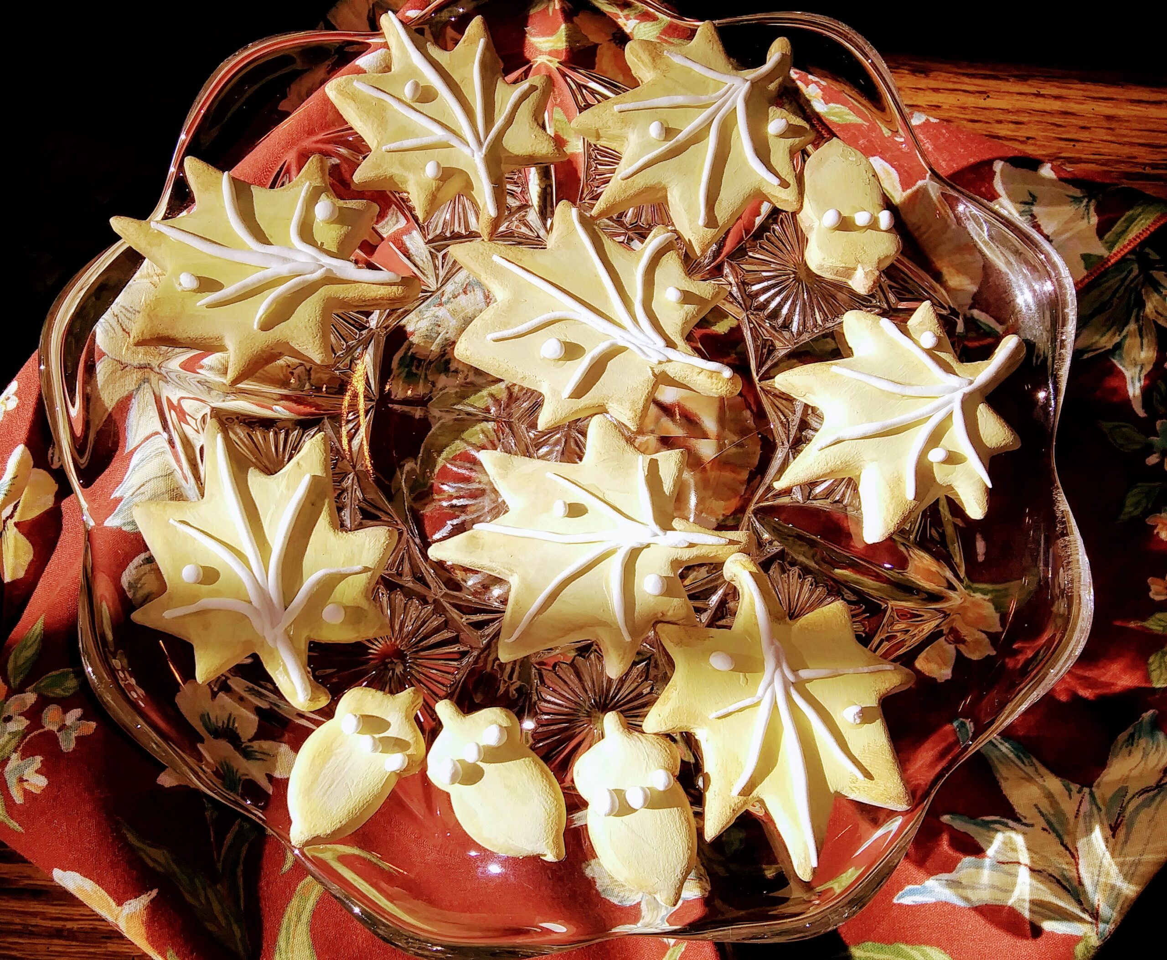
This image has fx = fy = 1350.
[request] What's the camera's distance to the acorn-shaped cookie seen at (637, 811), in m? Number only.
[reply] 0.383
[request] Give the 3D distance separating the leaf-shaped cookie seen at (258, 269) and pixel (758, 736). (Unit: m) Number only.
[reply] 0.199
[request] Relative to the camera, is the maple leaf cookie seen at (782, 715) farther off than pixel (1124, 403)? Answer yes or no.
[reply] no
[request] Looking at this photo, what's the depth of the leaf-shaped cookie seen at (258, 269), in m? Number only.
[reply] 0.399
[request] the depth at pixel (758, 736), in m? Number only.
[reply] 0.382
